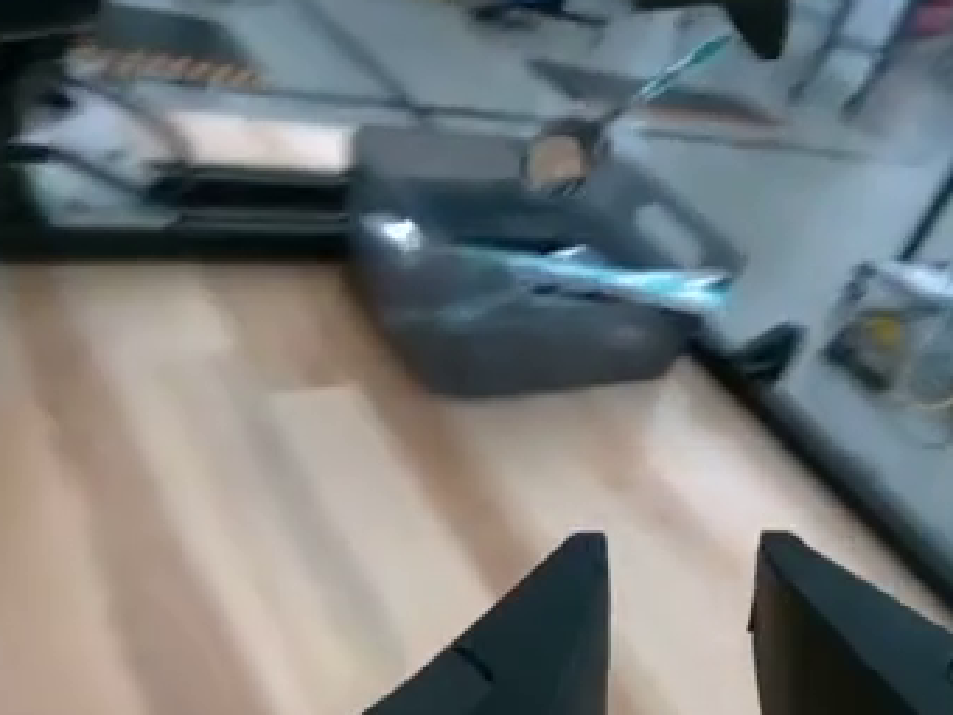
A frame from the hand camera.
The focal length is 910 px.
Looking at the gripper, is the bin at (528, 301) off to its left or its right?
left

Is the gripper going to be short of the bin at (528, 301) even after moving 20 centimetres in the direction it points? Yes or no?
yes

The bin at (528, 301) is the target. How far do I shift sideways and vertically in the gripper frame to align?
left by 4.8 centimetres, then down by 5.1 centimetres

